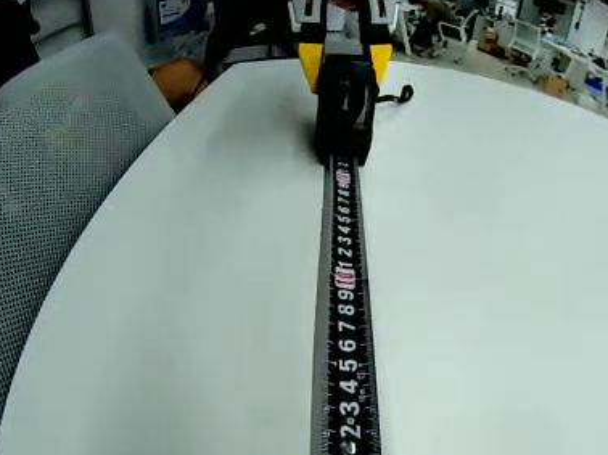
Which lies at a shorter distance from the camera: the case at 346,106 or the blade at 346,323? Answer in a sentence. Of the case at 346,106 and the blade at 346,323, the camera is closer to the blade.
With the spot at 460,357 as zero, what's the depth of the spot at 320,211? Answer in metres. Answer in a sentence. The spot at 320,211 sits deeper in the scene than the spot at 460,357, by 0.087 m.
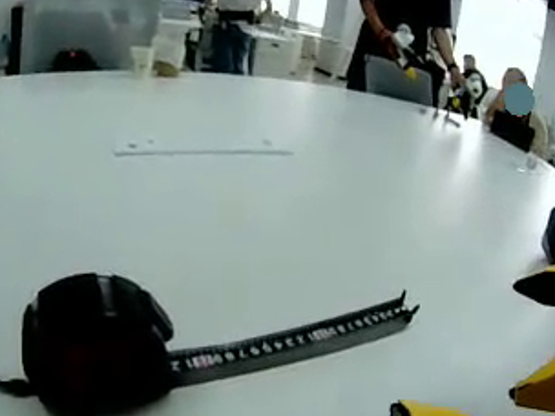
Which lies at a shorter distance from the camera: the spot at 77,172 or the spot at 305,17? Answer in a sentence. Of the spot at 77,172 and the spot at 305,17, the camera is closer to the spot at 77,172.
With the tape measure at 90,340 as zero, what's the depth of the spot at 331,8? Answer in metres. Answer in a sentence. The spot at 331,8 sits deeper in the scene than the tape measure at 90,340, by 5.755 m.
